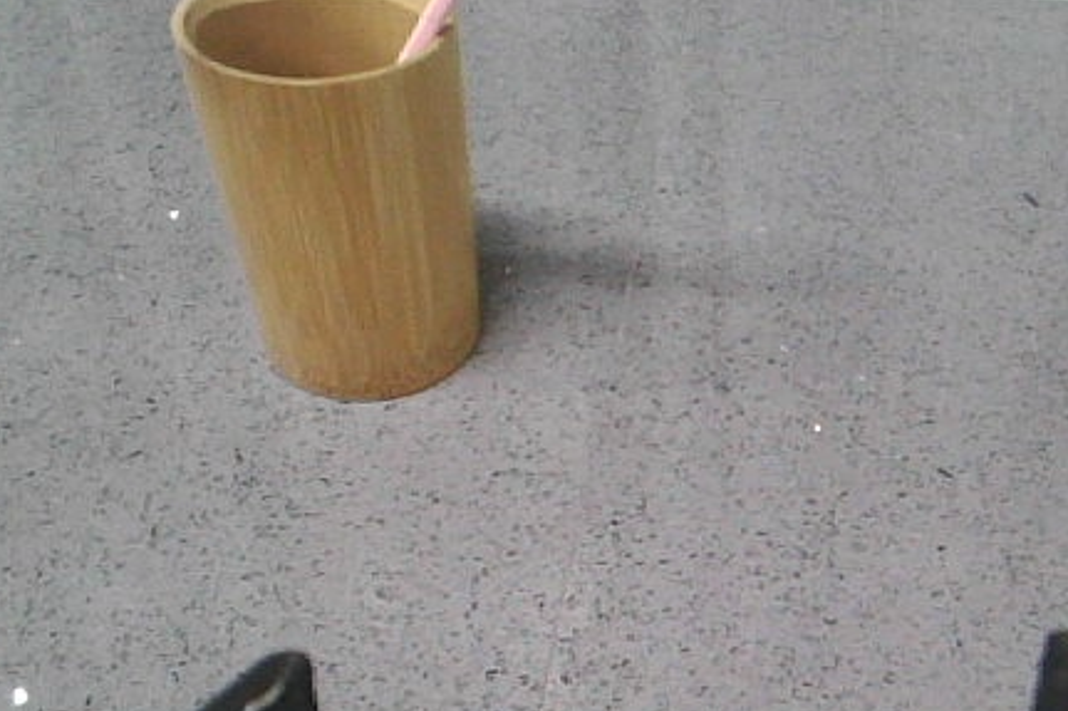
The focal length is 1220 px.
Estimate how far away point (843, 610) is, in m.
0.383
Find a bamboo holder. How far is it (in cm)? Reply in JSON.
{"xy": [338, 144], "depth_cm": 35.5}
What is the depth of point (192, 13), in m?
0.368
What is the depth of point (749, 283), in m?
0.493
